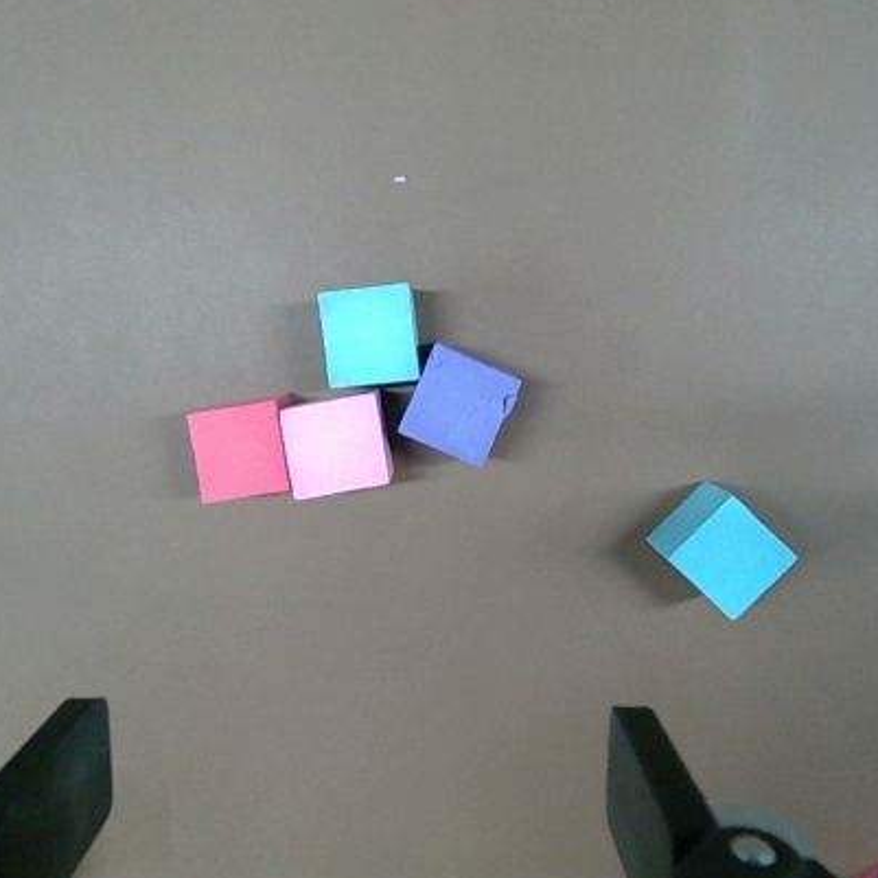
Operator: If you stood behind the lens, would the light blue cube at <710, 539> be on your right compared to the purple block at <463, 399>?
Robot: yes
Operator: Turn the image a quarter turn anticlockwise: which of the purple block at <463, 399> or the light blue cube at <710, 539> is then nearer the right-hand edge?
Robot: the light blue cube
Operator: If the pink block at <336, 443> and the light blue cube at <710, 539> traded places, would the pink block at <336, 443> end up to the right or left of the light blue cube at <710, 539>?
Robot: right
